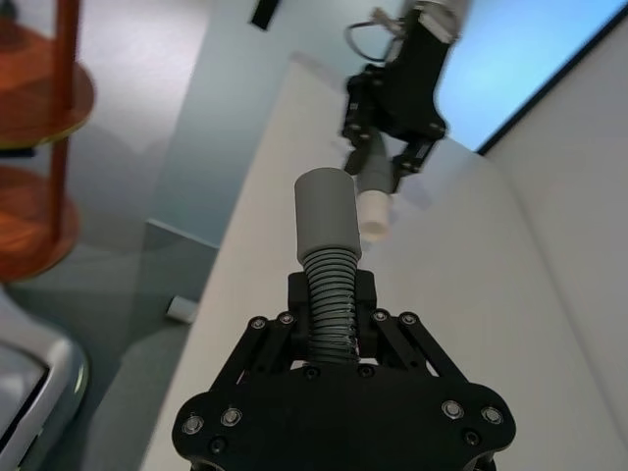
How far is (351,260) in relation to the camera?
0.168m

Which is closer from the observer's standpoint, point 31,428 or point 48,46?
point 31,428

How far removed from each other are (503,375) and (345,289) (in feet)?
1.127

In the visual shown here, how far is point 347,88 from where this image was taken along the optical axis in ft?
0.963

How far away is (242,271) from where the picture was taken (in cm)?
33.7

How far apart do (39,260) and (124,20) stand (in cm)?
156.8

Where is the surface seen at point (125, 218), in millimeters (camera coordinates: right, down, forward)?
(-645, -57, 1297)

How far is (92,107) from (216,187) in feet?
1.443

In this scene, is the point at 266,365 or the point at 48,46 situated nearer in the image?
the point at 266,365

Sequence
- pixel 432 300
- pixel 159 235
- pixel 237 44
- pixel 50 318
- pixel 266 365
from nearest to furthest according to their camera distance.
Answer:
pixel 266 365 < pixel 432 300 < pixel 237 44 < pixel 50 318 < pixel 159 235

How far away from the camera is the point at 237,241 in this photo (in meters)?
0.357

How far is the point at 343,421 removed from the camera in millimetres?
102

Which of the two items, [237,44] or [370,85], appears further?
[237,44]

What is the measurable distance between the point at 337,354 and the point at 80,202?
1377 mm

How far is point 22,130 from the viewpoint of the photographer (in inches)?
26.69

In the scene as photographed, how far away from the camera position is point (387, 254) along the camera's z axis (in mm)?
477

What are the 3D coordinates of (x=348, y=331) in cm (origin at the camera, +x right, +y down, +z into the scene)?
(1.3, 3.8, 15.5)

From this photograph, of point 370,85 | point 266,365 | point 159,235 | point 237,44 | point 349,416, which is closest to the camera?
point 349,416

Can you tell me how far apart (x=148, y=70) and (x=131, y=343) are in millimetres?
1387

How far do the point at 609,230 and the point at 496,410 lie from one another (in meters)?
0.621

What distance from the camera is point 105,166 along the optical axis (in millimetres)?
1404

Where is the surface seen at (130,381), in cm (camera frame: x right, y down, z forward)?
(-48.5, 38.3, 100.3)

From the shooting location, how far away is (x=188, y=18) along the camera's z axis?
227.0cm
